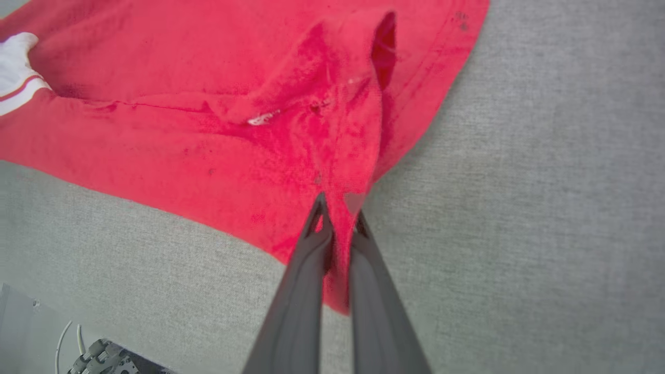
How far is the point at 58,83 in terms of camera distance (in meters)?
0.216

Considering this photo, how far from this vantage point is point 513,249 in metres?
0.121

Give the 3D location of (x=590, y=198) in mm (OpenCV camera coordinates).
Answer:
(123, 8, 115)

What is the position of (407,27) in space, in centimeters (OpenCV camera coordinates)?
(4.2, -8.6, 13.9)

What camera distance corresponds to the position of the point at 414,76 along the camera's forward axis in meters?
0.136

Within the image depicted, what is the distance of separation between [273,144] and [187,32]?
0.381 ft

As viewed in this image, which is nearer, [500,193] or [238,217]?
[500,193]

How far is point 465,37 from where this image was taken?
0.133m

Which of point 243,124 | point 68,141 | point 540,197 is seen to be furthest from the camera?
point 68,141

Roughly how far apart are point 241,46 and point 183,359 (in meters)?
0.220

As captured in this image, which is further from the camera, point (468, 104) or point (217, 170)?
point (217, 170)

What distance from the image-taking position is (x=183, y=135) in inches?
6.61

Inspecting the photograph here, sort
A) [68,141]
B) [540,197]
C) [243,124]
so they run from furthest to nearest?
[68,141], [243,124], [540,197]

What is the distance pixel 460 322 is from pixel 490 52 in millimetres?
142

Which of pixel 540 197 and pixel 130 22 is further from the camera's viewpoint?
pixel 130 22

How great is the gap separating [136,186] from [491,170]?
22.9 centimetres

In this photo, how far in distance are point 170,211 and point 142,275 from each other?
0.055 metres

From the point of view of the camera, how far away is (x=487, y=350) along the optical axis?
0.122 m

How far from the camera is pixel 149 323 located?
0.593 feet

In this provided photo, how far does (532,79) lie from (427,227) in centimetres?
9.3

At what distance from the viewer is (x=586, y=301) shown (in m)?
0.112

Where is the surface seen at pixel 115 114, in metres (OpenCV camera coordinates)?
(-0.163, -0.051, 0.186)

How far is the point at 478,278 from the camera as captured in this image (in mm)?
124
